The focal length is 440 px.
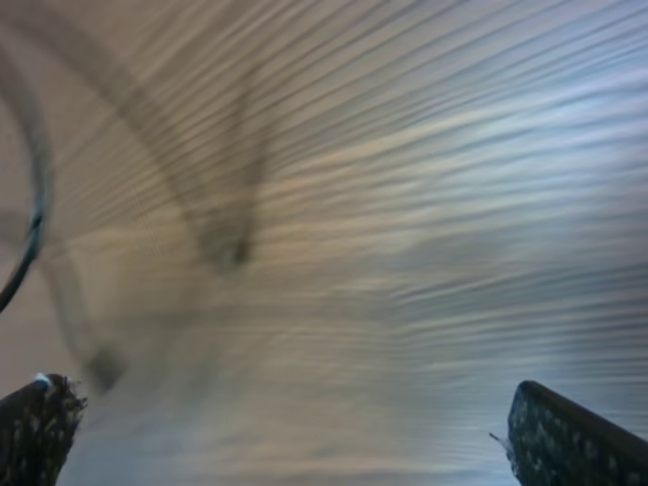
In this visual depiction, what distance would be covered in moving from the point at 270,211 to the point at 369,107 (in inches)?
3.16

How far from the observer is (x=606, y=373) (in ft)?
0.575

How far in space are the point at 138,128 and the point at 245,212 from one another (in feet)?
0.369

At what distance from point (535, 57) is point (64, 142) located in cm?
35.1

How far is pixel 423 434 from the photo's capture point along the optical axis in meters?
0.219

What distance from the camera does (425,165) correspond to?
0.201 m

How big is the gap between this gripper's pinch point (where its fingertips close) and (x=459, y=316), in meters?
0.127

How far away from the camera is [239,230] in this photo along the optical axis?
0.869ft

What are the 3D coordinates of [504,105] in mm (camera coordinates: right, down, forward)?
(73, -56, 182)

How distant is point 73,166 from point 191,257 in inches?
6.01

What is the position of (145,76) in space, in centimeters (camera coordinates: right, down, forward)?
(-12.2, -11.4, 29.2)

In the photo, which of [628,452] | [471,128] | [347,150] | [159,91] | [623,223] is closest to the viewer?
[628,452]

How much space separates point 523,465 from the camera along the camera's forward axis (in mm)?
93

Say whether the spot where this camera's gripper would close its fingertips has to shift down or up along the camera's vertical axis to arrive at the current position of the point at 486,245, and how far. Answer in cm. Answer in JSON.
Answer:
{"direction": "up", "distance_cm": 3.3}

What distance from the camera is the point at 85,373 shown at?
1.261ft

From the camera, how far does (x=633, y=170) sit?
0.534 feet

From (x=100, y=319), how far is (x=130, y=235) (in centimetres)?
8.9

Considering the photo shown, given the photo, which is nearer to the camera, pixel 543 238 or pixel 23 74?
pixel 543 238

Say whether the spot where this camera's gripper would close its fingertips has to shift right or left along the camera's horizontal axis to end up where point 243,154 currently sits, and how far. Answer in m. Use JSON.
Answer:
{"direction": "left", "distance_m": 0.042}

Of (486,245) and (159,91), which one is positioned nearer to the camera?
(486,245)

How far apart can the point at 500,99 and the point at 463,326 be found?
99mm

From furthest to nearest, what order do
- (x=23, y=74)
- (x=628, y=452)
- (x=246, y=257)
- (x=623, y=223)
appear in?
(x=23, y=74) > (x=246, y=257) > (x=623, y=223) > (x=628, y=452)

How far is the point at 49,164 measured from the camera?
372mm

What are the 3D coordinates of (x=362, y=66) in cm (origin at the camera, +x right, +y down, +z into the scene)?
(1.8, -8.5, 21.1)

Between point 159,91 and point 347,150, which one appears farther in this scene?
point 159,91

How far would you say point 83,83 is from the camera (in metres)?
0.330

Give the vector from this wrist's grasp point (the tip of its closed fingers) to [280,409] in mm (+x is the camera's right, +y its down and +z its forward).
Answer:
(-22, 67, 171)
